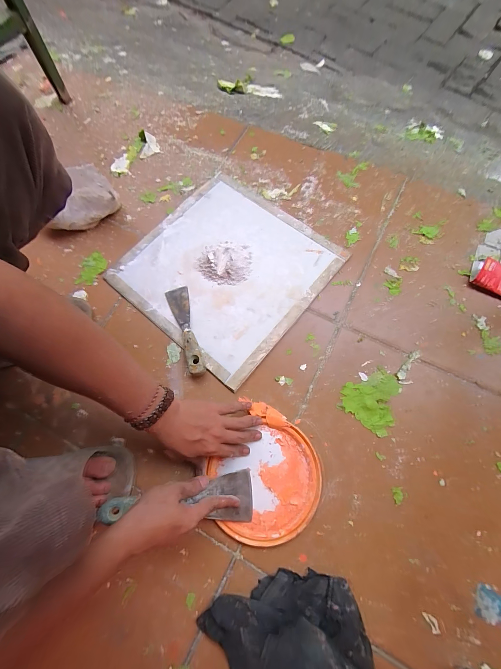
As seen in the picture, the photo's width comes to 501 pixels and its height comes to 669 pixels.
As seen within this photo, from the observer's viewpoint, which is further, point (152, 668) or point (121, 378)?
point (152, 668)

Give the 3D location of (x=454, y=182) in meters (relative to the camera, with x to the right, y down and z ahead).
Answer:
(0.490, -0.366, 0.635)

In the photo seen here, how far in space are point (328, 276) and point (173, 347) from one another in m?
0.327

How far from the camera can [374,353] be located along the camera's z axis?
0.473 m

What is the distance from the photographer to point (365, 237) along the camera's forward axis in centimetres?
55.9

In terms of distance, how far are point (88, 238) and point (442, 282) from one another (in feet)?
2.443

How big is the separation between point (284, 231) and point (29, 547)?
56.1cm

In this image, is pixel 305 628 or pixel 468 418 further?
pixel 468 418

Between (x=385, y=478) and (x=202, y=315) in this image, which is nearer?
(x=385, y=478)

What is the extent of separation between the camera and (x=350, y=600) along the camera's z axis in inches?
13.80

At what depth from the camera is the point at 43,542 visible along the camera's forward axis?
0.488ft

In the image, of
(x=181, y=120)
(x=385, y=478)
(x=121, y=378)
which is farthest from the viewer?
(x=181, y=120)

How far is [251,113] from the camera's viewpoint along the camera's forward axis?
760 mm

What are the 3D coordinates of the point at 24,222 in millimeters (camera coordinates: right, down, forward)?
(-235, -116, 274)

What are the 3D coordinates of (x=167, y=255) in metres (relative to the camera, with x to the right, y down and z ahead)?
(-0.173, -0.164, 0.549)

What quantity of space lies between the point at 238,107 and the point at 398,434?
916mm

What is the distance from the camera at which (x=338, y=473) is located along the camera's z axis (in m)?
0.410

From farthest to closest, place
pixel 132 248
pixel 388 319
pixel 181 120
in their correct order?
pixel 181 120
pixel 132 248
pixel 388 319

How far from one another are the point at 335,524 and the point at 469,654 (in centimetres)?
21.0

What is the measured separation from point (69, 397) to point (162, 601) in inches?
13.40

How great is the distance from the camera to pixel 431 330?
0.480 metres

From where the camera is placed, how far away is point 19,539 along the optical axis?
139mm

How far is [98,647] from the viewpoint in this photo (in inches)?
13.85
